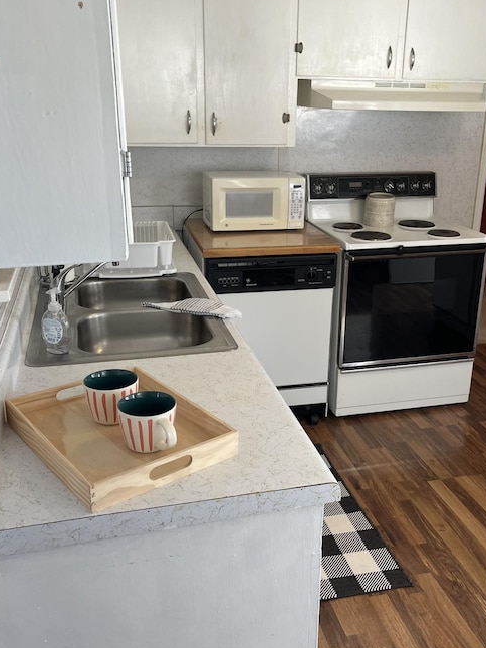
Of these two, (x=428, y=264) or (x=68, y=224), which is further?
(x=428, y=264)

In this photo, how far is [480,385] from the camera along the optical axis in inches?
139

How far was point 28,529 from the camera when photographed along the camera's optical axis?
1.02 meters

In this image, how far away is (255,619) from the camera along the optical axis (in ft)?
3.96

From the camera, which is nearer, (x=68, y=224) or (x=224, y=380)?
(x=68, y=224)

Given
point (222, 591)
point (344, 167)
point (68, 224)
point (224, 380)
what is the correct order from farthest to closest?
point (344, 167) > point (224, 380) > point (222, 591) > point (68, 224)

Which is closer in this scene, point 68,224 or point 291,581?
point 68,224

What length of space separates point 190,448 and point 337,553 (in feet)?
4.20

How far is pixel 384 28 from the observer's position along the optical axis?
2.87 m

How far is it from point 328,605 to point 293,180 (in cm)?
186

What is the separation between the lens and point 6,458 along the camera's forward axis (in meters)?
1.20

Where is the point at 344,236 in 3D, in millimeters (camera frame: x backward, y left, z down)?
(-2960, -489, -419)

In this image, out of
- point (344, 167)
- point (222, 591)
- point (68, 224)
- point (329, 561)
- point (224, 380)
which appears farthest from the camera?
point (344, 167)

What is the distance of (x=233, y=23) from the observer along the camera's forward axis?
275 centimetres

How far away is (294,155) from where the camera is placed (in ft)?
11.0

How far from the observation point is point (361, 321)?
2.95 metres

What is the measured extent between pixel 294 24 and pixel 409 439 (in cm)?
199

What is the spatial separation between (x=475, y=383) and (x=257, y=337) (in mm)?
1456

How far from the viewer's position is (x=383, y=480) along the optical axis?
8.59 ft

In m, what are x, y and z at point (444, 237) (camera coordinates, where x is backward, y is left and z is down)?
(-2.95, -0.97, -0.42)

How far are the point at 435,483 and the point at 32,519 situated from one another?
1972 millimetres

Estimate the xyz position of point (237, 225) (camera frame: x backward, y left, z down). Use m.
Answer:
(-2.97, 0.03, -0.47)

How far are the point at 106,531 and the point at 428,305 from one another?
90.7 inches
